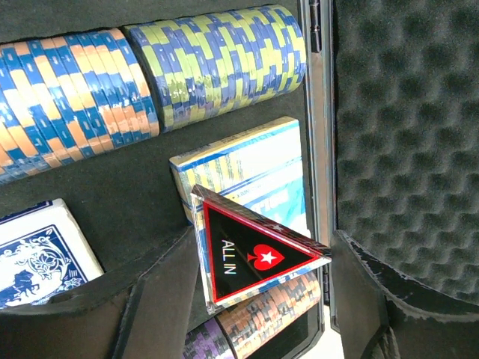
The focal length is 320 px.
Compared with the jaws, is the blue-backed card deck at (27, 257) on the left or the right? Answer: Left, no doubt.
